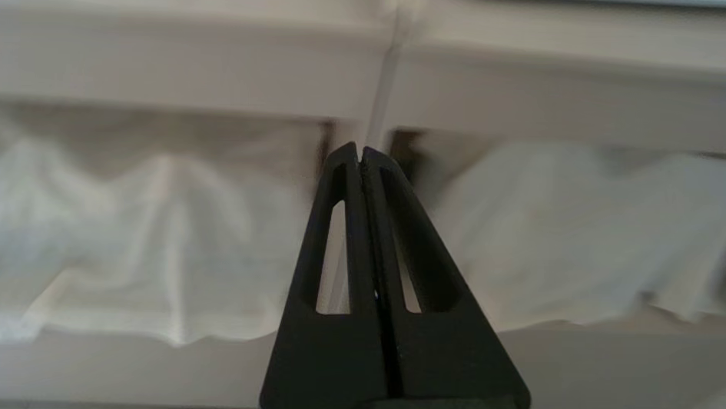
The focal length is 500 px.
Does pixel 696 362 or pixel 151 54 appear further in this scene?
pixel 696 362

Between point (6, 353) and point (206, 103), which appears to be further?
point (6, 353)

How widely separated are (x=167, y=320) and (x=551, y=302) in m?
0.612

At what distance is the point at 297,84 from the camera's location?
0.469m

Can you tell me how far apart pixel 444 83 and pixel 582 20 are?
16.8cm

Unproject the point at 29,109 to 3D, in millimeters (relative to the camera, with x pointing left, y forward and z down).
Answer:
(479, 669, -136)

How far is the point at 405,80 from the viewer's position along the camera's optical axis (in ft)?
1.563

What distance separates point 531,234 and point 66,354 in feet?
2.622

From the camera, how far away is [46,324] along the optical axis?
716mm

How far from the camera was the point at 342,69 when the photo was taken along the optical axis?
0.462 m

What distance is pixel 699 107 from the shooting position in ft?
1.727

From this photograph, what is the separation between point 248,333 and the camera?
78.1 centimetres

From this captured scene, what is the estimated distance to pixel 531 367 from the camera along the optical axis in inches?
37.74

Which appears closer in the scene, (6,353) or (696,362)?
(6,353)

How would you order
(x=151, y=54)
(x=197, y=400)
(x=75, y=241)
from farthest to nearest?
(x=197, y=400) > (x=75, y=241) > (x=151, y=54)

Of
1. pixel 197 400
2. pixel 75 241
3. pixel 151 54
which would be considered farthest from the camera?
pixel 197 400

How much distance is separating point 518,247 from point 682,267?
294 millimetres

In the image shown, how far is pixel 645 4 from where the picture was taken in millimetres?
578

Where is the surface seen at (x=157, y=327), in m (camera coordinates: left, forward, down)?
(0.314, 0.745, 0.187)

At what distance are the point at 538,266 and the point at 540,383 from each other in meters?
0.316

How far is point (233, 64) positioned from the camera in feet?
1.455

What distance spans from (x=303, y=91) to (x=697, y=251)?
72.7cm

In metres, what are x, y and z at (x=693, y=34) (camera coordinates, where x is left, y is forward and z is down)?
(-0.337, 0.540, -0.176)
